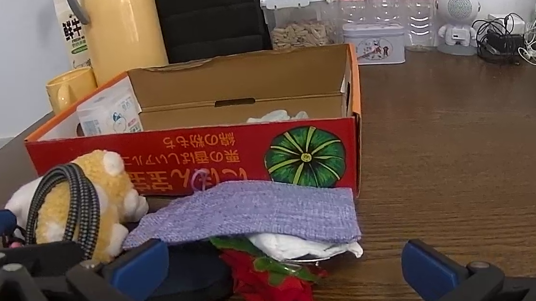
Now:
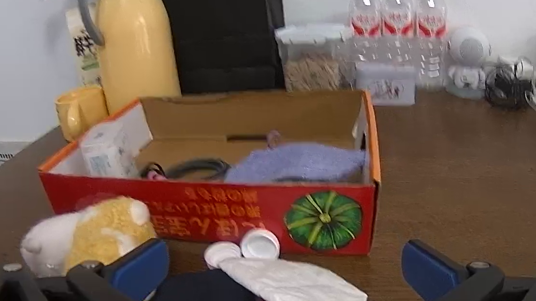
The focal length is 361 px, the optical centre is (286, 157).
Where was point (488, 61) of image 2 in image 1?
[478, 19]
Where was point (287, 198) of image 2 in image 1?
[265, 138]
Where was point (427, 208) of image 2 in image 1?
[418, 153]
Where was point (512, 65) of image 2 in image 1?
[502, 19]
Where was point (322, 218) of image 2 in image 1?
[303, 157]
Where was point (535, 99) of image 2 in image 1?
[529, 53]
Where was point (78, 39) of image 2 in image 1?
[66, 24]
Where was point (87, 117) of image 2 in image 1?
[77, 96]
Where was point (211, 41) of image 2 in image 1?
[197, 14]
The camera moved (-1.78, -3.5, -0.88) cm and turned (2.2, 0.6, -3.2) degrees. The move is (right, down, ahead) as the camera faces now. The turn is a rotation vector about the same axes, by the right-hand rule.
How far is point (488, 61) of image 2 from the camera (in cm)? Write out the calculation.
In image 1: (478, 19)
Lens distortion: too large to triangulate
Depth ~ 62.0 cm
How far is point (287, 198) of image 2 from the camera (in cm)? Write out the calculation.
In image 1: (265, 138)
Lens distortion: small
Corrected for the turn = (265, 138) rotated by (-2.2, -0.6, 3.2) degrees = (262, 151)
Disparity in y = 151 - 198 = -47 px
Pixels from centre = 151 - 157 = -6 px
Depth = (focal length * move down - pixels from centre * move ahead) / disparity = (361 * (-3.5) - (-6) * (-0.88)) / (-47) = (-1263.5 - 5.28) / (-47) = -1268.78 / (-47) = 27.0 cm
